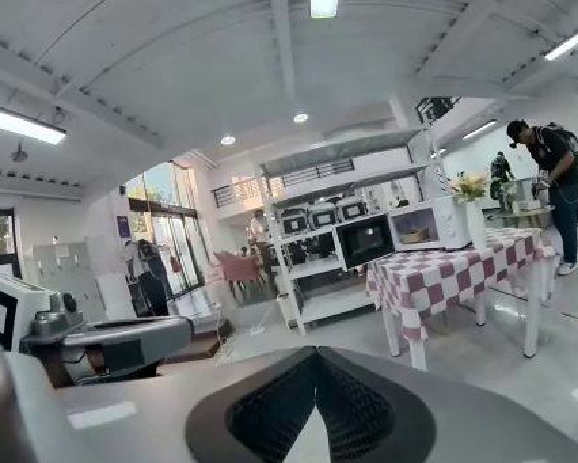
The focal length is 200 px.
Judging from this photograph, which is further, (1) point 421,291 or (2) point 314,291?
(2) point 314,291

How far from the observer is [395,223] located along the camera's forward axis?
3.671 feet

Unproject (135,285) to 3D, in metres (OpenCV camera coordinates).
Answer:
(-2.880, 0.934, 3.343)

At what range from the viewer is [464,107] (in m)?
3.219

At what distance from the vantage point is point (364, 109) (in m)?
3.886

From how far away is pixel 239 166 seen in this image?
6.013 m

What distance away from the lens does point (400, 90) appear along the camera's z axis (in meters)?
2.378

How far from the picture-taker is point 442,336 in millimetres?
1157

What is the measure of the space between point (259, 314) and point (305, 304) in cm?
68.0

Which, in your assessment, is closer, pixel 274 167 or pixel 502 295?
pixel 502 295

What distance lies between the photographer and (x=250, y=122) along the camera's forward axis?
263.2 centimetres

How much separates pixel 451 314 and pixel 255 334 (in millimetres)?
2125

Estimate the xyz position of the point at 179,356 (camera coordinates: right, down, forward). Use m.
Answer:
(-1.319, 1.410, 2.043)

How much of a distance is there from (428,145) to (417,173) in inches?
15.70

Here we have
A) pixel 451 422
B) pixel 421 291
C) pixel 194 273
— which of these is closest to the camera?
pixel 451 422

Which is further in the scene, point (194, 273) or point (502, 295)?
point (194, 273)

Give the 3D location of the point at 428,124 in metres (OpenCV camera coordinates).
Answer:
(1.513, -1.255, 1.865)

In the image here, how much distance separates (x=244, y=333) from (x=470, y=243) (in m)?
2.534

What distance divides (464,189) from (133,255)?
4.751 meters

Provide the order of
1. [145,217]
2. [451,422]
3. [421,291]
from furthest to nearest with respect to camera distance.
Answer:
[145,217]
[421,291]
[451,422]

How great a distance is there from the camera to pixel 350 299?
215.9cm

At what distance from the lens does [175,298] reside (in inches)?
176.18

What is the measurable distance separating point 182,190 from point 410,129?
6.387 metres
